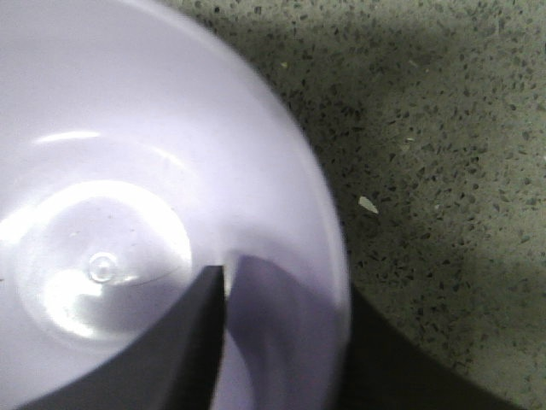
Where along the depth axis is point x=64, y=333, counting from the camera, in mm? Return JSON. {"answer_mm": 126}
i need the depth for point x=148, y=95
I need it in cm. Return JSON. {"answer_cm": 10.1}
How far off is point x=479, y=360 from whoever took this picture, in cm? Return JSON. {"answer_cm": 14.0}
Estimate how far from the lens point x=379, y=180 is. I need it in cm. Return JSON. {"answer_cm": 14.0}
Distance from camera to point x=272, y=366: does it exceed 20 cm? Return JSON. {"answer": false}
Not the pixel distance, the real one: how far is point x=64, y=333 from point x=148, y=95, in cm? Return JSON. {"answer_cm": 7.6}
